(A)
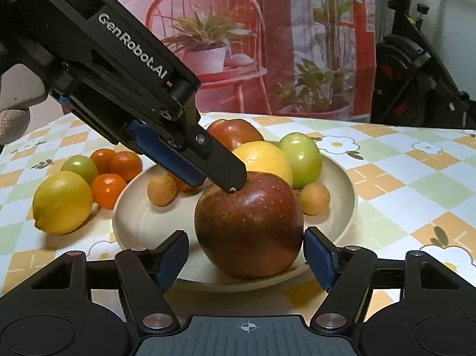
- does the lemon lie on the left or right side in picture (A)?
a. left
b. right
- a. left
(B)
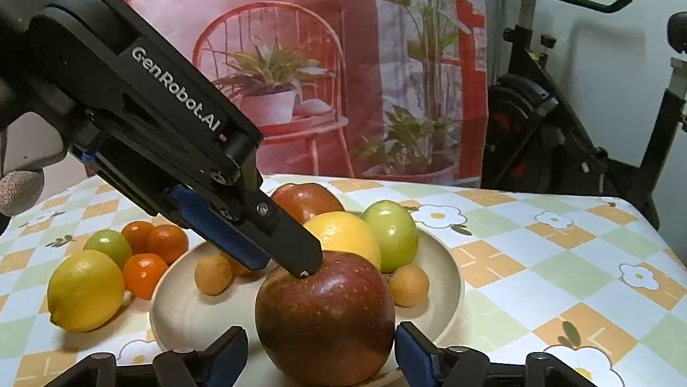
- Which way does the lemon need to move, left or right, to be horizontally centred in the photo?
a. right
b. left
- a. right
